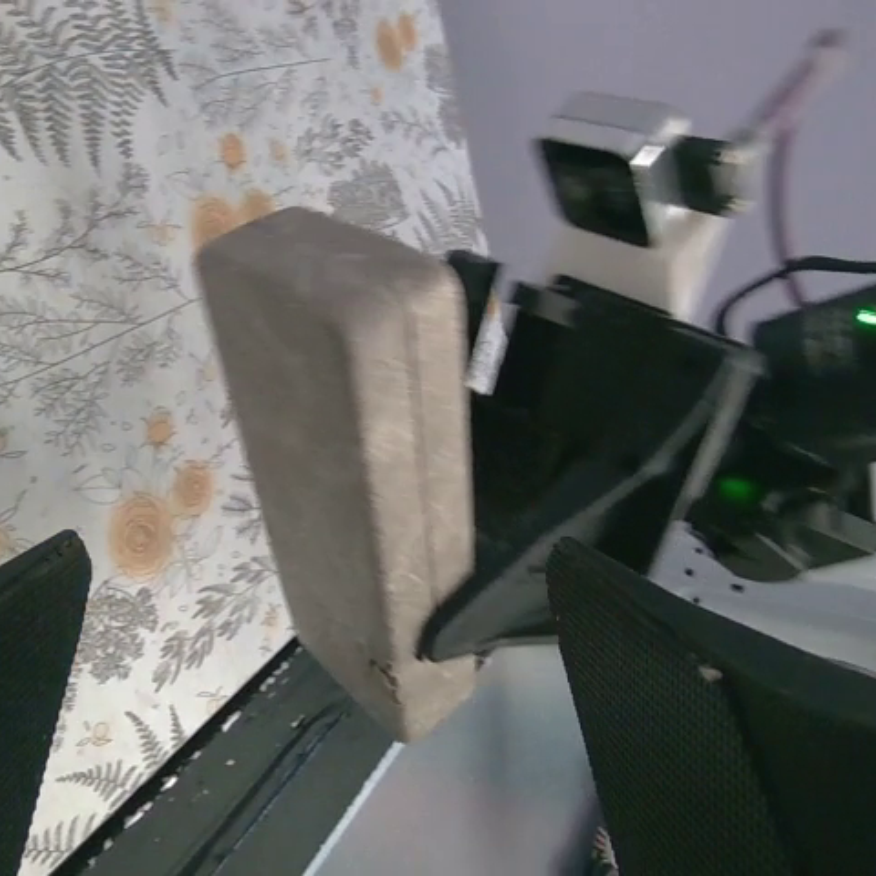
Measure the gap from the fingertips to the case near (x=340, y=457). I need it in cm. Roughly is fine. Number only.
4
